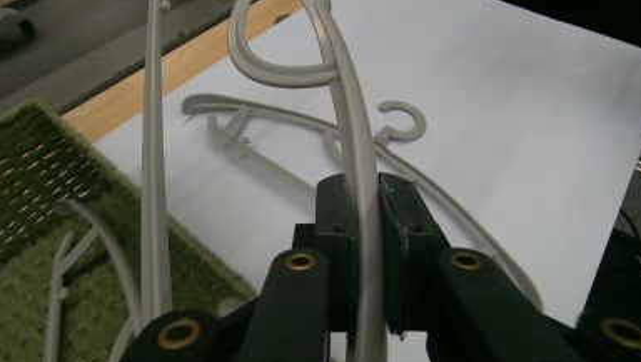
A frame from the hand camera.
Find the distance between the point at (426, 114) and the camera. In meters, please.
roughly 0.442 m

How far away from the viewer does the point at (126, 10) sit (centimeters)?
roughly 168.7 cm

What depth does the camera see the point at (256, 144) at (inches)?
roughly 16.3 in

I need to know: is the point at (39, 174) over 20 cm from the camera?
yes

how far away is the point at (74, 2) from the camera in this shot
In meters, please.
roughly 1.721 m

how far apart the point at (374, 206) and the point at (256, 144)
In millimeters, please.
roughly 336 mm

